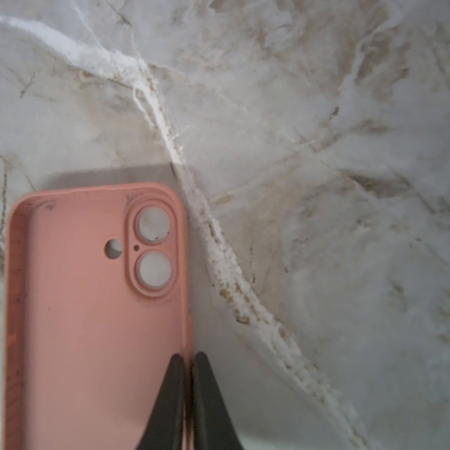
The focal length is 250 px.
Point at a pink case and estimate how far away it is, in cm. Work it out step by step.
Location: (95, 311)
Endpoints: (5, 316), (189, 316)
Span in pixels = 189 − 5 = 184 px
True span ≈ 7.8 cm
Depth = focal length × true span / span in pixels = 250 × 7.8 / 184 = 10.6 cm
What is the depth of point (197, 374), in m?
0.079
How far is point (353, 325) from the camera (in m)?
0.096
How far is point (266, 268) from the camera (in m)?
0.100
